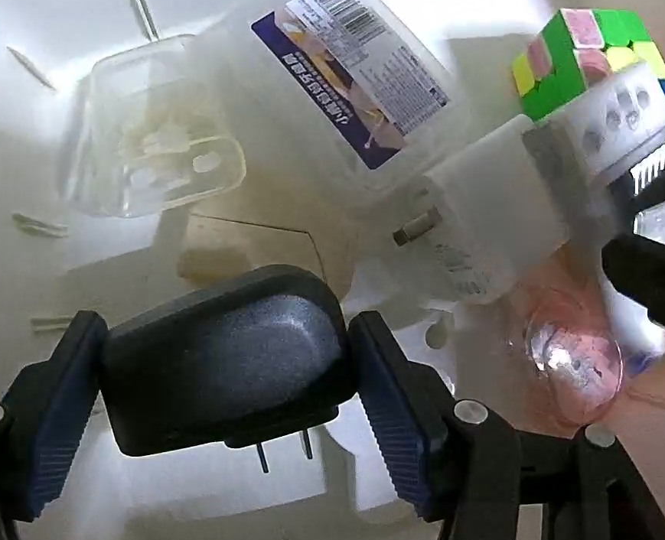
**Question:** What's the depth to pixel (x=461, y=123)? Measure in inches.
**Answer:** Depth: 6.3 in.

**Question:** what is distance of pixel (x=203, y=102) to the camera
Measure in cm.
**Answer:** Maybe 17.7 cm.

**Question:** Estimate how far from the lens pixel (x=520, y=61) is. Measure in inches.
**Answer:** Maybe 7.5 in.

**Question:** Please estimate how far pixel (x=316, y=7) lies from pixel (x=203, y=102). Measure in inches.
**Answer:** About 2.4 in, straight-line.

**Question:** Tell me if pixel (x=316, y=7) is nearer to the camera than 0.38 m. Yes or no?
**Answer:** yes

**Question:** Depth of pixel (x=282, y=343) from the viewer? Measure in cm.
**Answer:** Approximately 10.1 cm.

